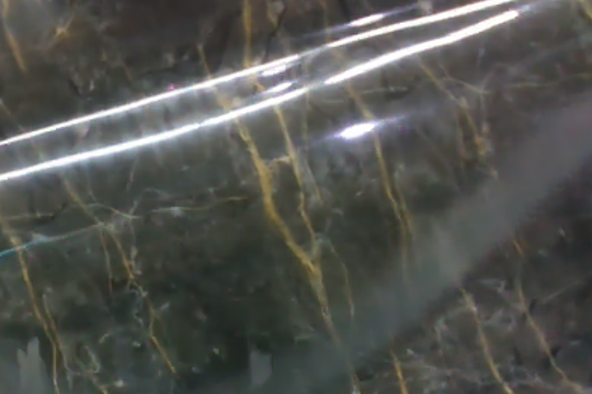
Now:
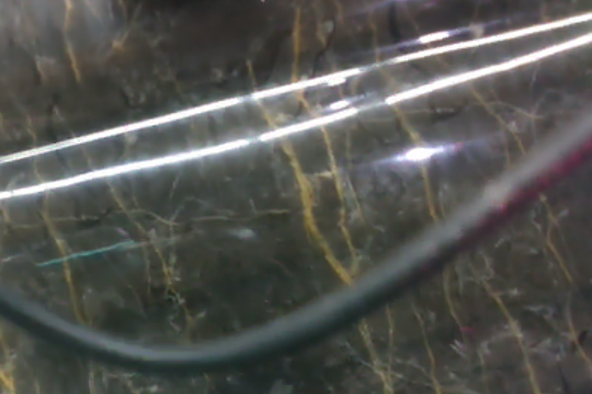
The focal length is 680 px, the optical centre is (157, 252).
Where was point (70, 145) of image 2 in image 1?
[19, 139]
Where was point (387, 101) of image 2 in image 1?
[338, 78]
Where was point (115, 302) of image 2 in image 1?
[76, 299]
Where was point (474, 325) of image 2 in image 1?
[431, 301]
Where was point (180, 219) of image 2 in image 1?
[139, 212]
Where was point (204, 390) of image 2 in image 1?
[170, 381]
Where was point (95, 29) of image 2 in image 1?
[37, 15]
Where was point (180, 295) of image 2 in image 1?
[143, 288]
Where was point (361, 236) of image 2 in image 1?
[320, 219]
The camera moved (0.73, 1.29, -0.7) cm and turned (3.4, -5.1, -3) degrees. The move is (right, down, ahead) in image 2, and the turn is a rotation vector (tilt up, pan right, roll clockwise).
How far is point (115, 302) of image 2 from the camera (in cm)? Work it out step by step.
In image 1: (76, 299)
Lens distortion: small
With the camera's turn undone = (76, 299) rotated by (-3.4, 5.1, 3) degrees = (133, 337)
Parallax in y = 337 - 302 = 35 px
Pixels from centre = 337 - 252 = 85 px
Depth = (focal length * move down - pixels from centre * move ahead) / parallax = (680 * 1.29 - 85 * (-0.7)) / 35 = (877.2 - (-59.5)) / 35 = 936.7 / 35 = 26.8 cm
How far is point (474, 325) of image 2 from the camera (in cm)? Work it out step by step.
In image 1: (431, 301)
Lens distortion: small
With the camera's turn undone = (431, 301) rotated by (-3.4, 5.1, 3) degrees = (502, 361)
Parallax in y = 361 - 325 = 36 px
Pixels from centre = 361 - 252 = 109 px
Depth = (focal length * move down - pixels from centre * move ahead) / parallax = (680 * 1.29 - 109 * (-0.7)) / 36 = (877.2 - (-76.3)) / 36 = 953.5 / 36 = 26.5 cm
